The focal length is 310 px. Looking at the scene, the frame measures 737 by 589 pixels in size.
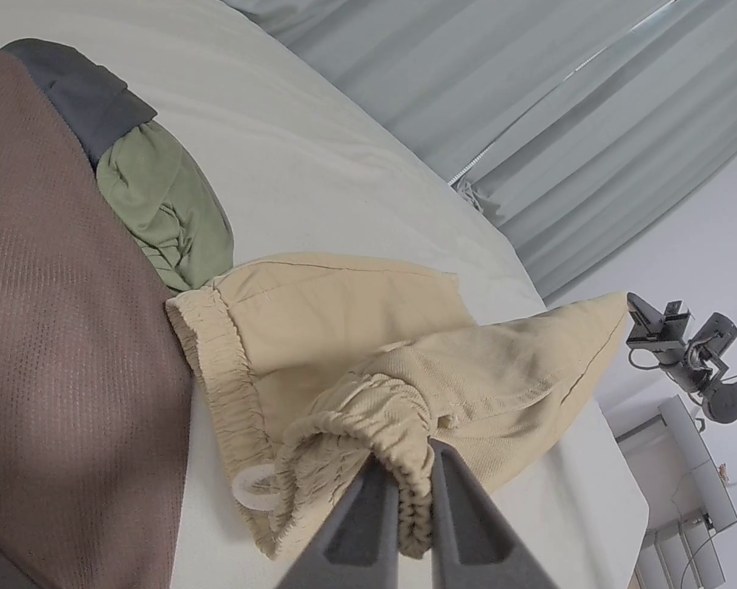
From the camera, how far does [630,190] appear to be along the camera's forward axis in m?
1.38

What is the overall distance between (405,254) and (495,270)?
0.54 m

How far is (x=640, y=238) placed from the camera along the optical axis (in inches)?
64.62

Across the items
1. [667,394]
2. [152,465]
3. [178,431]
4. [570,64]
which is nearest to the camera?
[152,465]

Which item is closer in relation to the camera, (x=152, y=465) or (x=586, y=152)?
(x=152, y=465)

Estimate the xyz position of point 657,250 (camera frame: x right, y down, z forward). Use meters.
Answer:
(1.908, -0.282, 1.553)

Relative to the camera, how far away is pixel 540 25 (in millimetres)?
790

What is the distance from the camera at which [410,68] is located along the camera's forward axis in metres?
0.94

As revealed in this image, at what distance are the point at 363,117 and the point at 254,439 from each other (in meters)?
1.01

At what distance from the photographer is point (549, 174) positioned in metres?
1.30

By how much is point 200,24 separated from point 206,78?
26.3 cm

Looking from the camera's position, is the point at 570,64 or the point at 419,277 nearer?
the point at 419,277

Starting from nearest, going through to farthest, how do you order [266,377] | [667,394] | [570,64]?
1. [266,377]
2. [570,64]
3. [667,394]

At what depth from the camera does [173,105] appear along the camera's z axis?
0.28 meters

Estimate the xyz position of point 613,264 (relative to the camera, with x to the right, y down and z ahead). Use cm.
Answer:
(167.6, -19.5, 176.2)

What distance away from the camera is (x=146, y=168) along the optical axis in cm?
18.3

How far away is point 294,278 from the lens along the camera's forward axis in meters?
0.25

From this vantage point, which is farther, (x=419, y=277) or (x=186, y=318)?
(x=419, y=277)

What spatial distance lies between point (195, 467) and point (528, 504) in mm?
376

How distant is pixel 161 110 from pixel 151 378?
11.10 inches

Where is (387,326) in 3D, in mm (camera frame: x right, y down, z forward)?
(19, 33, 320)

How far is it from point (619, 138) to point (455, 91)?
94.2cm

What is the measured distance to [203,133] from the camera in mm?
302
